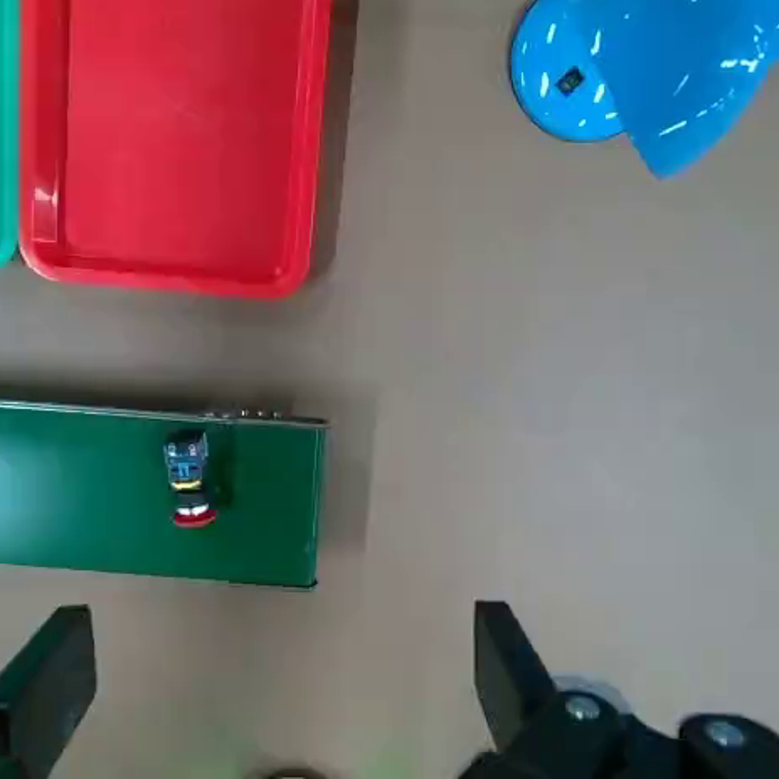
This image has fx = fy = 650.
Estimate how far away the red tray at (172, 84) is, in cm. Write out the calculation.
Actual span: about 26.0 cm
Opposite edges: (22, 131), (318, 134)
Span in pixels = sqrt((318 - 22)^2 + (134 - 131)^2) = 296 px
Distance from the camera = focal length * actual span / span in pixels = 650 * 26.0 / 296 = 57.1 cm
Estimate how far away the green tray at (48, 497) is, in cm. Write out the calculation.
Actual span: about 15.3 cm
Opposite edges: (44, 566), (55, 405)
Span in pixels = sqrt((55 - 44)^2 + (566 - 405)^2) = 161 px
Distance from the camera = focal length * actual span / span in pixels = 650 * 15.3 / 161 = 61.8 cm
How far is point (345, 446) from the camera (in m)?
0.649
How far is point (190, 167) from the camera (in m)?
0.599
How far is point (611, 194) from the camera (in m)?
0.605
